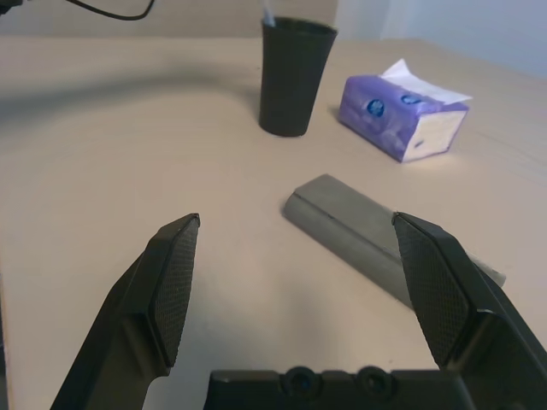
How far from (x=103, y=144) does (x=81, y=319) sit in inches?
7.94

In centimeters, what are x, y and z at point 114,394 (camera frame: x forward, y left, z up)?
(6.9, 3.2, -3.9)

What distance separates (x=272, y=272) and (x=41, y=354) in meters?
0.142

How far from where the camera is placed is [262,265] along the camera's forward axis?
0.244m

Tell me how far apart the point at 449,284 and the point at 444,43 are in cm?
129.0

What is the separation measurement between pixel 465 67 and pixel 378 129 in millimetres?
586

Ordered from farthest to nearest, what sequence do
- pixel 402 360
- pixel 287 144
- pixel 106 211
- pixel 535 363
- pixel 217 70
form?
pixel 217 70 → pixel 287 144 → pixel 106 211 → pixel 402 360 → pixel 535 363

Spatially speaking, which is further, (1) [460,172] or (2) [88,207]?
(1) [460,172]

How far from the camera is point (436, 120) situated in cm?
36.4

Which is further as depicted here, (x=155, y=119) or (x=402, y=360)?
(x=155, y=119)

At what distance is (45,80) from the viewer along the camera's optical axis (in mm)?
436

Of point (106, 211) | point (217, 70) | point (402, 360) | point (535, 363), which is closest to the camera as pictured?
point (535, 363)

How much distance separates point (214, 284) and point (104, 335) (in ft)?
0.512

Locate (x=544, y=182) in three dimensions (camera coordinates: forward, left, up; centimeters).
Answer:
(40.1, -33.3, 2.8)

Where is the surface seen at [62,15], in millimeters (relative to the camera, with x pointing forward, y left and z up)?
(777, 477, 443)

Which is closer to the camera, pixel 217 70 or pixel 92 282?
pixel 92 282

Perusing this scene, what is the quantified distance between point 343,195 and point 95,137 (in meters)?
0.259

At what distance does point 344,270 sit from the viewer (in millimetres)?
251

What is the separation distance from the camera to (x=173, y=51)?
0.605 meters

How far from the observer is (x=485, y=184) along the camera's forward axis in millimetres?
380

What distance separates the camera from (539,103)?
0.654 metres

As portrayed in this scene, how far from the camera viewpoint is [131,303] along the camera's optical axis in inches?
3.13

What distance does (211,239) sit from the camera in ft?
0.845
